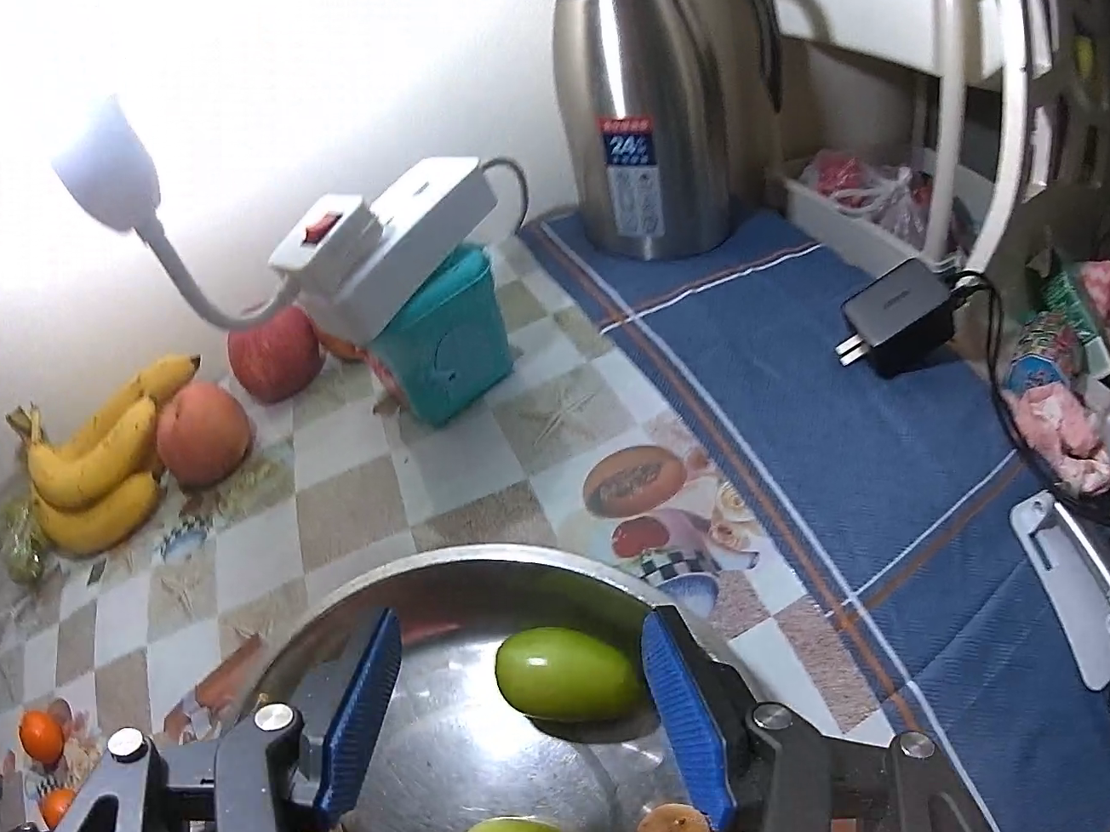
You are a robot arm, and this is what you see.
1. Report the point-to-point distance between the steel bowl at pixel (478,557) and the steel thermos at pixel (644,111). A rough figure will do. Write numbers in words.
twelve inches
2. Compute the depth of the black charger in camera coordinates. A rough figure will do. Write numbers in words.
nine inches
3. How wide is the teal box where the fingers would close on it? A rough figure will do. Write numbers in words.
three inches
